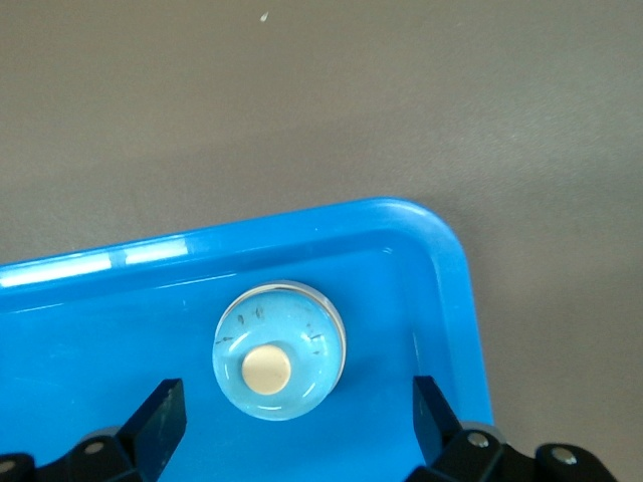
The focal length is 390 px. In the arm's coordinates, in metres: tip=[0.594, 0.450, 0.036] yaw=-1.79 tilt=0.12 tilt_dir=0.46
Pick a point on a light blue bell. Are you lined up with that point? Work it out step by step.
Light blue bell: at (279, 347)
Spot straight below the gripper: (298, 384)
Error right in the image ≈ -0.007 m
Error up in the image ≈ 0.018 m
Image right, in the arm's axes = (cos(yaw), sin(yaw)) = (cos(-1.79), sin(-1.79)) = (-0.217, -0.976)
Image up, in the arm's axes = (-sin(yaw), cos(yaw)) = (0.976, -0.217)
Move = error right × image right + error up × image up = -0.007 × (-0.217, -0.976) + 0.018 × (0.976, -0.217) = (0.019, 0.003) m
Target = tip + move = (0.594, 0.450) + (0.019, 0.003) = (0.613, 0.453) m
Distance to move = √(0.019² + 0.003²) = 0.019 m
Lined up (within 0.02 m)? 0.019 < 0.02, so yes
